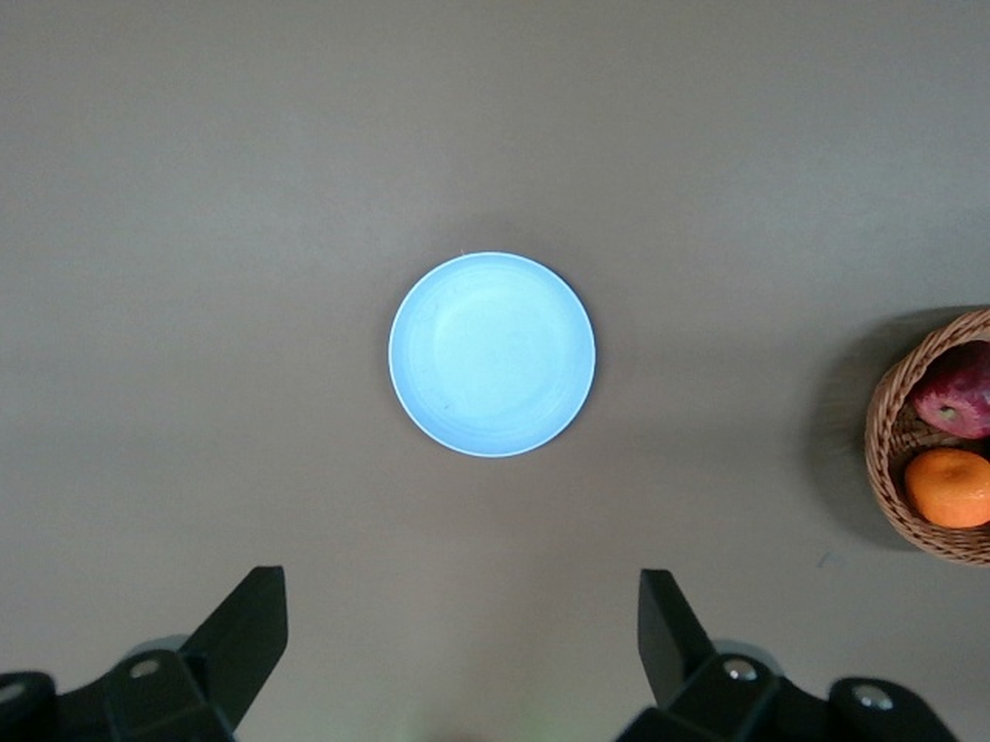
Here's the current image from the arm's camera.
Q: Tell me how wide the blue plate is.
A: Roughly 0.197 metres
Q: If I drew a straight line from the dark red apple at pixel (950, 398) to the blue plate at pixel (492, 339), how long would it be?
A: Roughly 0.412 metres
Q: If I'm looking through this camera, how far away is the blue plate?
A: Roughly 0.594 metres
